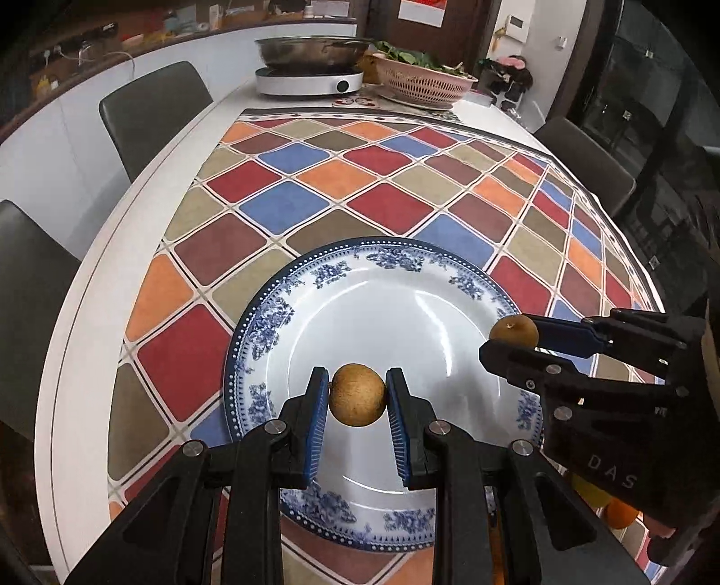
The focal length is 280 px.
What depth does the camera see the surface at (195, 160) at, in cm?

I'd say 29.8 cm.

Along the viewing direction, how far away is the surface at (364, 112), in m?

The depth is 0.429 m.

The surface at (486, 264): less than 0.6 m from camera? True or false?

true

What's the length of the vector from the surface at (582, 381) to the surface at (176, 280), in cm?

Roughly 26.8 cm.

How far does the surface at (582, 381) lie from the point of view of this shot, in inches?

I'd say 3.0 in.

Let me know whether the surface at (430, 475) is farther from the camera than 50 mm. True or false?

true

